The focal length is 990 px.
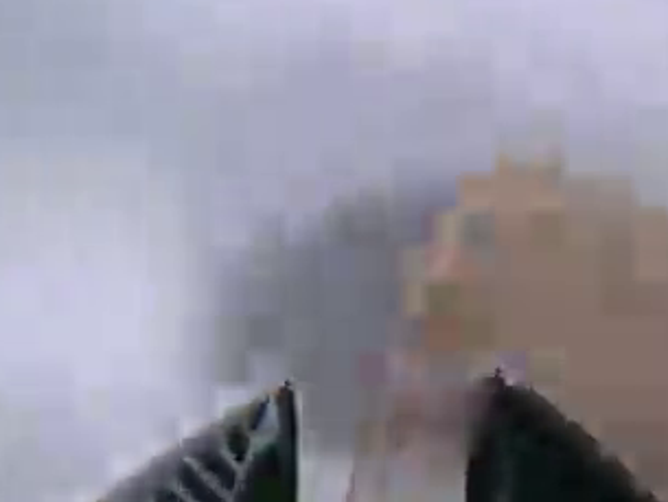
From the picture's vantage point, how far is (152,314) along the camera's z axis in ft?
0.600

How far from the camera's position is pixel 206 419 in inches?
7.37

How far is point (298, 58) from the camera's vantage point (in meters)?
0.170

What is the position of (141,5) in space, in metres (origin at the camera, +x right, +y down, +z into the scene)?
(-0.033, -0.042, 0.169)

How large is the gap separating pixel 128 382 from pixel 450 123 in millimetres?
76

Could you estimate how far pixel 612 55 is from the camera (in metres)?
0.167

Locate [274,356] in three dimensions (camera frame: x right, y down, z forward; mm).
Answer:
(-11, 19, 183)

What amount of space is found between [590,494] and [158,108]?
0.102 m

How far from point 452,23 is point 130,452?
0.099m

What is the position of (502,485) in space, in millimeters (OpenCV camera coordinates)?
(19, 26, 111)

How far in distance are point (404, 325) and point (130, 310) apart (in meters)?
0.050

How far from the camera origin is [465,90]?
0.556 feet

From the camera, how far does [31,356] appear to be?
0.186m

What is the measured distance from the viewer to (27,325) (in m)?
0.185

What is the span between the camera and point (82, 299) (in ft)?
0.600

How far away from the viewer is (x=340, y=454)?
0.606 feet

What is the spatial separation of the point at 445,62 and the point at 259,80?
3.2 cm

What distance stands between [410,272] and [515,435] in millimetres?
60
